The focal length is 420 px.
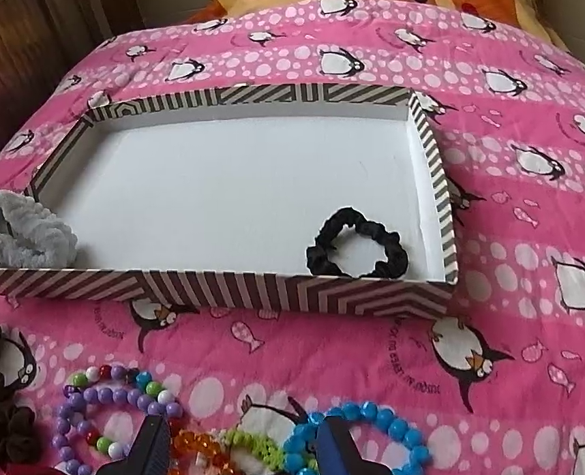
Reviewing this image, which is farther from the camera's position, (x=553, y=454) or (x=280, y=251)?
(x=280, y=251)

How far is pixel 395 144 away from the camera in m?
0.358

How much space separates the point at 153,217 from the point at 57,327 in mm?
113

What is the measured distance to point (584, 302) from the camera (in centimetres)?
23.9

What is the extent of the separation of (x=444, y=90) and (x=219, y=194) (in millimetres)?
281

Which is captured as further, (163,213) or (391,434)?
(163,213)

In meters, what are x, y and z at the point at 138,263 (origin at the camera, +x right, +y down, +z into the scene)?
(-0.109, 0.016, 0.284)

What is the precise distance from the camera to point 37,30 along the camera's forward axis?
24.19 inches

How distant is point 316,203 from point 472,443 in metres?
0.194

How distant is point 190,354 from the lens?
23.1 cm

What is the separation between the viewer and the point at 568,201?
308 millimetres

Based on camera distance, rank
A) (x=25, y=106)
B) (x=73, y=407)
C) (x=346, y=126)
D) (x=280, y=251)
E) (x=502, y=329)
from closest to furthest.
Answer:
(x=73, y=407) → (x=502, y=329) → (x=280, y=251) → (x=346, y=126) → (x=25, y=106)

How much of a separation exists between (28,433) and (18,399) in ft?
0.113

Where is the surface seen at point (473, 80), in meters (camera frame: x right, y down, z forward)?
(0.210, -0.189, 0.432)

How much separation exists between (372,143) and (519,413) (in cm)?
24.7

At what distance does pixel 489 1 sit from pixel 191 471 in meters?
0.701

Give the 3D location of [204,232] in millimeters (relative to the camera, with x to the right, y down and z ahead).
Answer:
(-63, -5, 299)

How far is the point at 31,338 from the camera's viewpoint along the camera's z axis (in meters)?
0.245

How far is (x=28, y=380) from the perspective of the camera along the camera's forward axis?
0.224m

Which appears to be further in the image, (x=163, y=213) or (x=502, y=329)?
(x=163, y=213)

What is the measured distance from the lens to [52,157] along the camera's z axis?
346 mm

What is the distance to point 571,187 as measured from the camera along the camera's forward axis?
12.59 inches

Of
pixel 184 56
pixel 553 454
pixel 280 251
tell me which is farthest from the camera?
pixel 184 56
